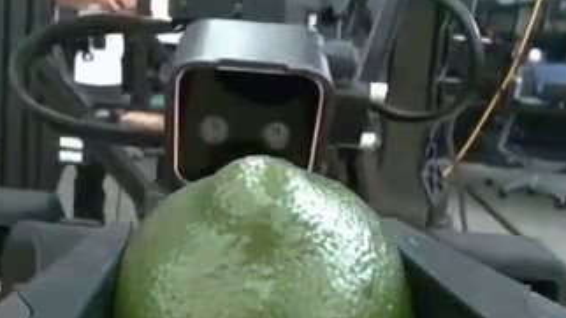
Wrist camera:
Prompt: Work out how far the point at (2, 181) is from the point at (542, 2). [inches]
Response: Looks like 183.2 inches.

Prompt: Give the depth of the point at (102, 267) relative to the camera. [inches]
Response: The depth is 3.2 inches.

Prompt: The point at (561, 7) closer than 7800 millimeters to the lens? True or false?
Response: True

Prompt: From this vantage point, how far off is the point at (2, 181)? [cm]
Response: It's 49.9 centimeters away.

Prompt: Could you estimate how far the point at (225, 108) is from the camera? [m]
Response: Roughly 0.170 meters.

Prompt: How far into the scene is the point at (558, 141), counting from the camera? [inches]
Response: 175.5 inches from the camera.

